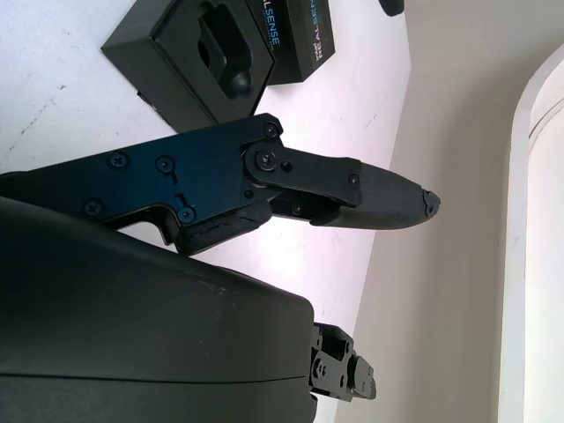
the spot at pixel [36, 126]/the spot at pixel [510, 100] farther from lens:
spot at pixel [510, 100]
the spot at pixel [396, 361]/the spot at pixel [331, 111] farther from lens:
spot at pixel [396, 361]
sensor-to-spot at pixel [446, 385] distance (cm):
63.5
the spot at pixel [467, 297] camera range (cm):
67.8
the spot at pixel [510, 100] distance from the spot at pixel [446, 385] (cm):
65.6
